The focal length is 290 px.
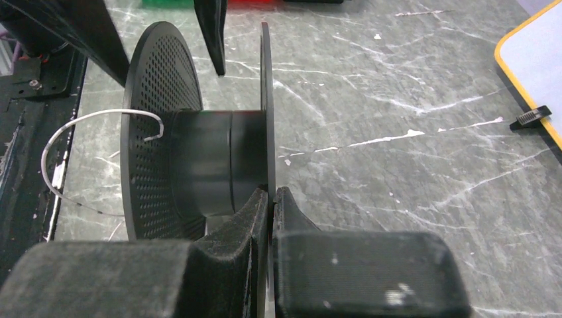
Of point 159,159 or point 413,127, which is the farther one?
point 413,127

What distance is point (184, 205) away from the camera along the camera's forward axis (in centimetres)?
19.0

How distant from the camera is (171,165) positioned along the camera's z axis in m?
0.181

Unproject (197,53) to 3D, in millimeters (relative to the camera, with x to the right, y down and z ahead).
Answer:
(-131, -153, 422)

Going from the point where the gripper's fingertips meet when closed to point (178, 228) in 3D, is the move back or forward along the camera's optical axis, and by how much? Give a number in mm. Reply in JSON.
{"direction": "forward", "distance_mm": 38}

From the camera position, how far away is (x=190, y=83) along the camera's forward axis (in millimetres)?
231

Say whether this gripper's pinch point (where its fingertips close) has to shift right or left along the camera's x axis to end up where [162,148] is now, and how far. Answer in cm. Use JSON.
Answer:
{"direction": "left", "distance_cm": 6.9}

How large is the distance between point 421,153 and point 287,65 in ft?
0.705

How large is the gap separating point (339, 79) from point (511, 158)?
236 mm

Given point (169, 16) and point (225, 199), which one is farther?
point (169, 16)

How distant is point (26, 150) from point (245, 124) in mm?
318

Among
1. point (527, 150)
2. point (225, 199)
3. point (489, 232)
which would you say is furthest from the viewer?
point (527, 150)

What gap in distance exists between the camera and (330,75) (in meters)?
0.406

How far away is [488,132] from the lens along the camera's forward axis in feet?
1.192

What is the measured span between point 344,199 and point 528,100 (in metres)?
0.272

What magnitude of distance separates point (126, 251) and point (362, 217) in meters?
0.299

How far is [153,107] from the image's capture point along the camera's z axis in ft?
0.540

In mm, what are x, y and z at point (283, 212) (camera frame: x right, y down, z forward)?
(-1, 20, 104)

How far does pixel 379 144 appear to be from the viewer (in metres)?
0.353

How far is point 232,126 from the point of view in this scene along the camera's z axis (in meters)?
0.193

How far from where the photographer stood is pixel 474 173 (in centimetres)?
33.6

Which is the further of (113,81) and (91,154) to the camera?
(113,81)

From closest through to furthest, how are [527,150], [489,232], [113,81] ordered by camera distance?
[489,232] < [527,150] < [113,81]

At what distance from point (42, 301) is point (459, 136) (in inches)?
16.25

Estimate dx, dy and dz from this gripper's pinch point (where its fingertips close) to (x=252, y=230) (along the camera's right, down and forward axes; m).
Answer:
(-0.005, 0.003, -0.062)

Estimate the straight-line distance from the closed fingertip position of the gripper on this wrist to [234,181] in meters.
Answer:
0.046

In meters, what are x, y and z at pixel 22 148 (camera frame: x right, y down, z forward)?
(-0.315, -0.011, 0.340)
